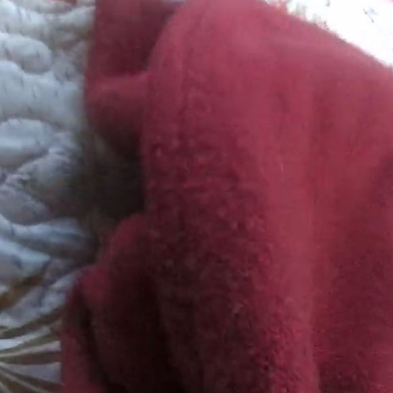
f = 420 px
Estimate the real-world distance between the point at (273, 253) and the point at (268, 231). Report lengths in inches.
0.2 inches.
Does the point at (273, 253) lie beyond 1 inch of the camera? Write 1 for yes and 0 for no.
1
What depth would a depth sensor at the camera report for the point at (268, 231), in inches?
3.6 inches.
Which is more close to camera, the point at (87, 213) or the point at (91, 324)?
The point at (91, 324).
